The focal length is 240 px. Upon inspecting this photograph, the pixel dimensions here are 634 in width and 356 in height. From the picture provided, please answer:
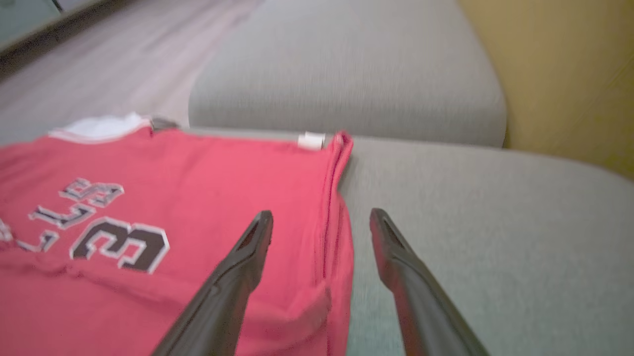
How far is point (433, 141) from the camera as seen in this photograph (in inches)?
14.50

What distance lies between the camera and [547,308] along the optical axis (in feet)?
0.51

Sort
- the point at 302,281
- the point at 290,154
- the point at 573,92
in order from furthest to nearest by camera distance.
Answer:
the point at 573,92 → the point at 290,154 → the point at 302,281

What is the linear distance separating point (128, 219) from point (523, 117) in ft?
1.74

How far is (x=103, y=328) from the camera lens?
0.483 feet

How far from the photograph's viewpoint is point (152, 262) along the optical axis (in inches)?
6.92

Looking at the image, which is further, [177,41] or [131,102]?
[177,41]

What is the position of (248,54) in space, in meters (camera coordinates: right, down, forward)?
(-0.127, -0.264, 0.440)

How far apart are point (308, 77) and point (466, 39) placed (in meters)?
0.32

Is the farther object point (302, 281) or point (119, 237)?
point (119, 237)

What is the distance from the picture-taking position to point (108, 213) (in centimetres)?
21.1

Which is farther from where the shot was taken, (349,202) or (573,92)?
(573,92)

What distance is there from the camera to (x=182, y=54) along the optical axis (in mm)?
1314

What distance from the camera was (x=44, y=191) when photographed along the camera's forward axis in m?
0.23

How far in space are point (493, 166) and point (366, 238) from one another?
0.546ft

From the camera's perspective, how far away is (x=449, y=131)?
361mm

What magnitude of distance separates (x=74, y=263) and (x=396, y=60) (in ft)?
1.53

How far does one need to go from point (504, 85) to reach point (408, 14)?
0.804 feet

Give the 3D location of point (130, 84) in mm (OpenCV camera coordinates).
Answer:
(-916, -560, 1161)

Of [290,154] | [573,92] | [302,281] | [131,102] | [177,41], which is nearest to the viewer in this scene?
[302,281]

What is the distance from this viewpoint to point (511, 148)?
0.39 m

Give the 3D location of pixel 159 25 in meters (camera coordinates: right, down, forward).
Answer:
(-1.090, -1.192, 1.619)

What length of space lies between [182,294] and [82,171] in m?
0.21
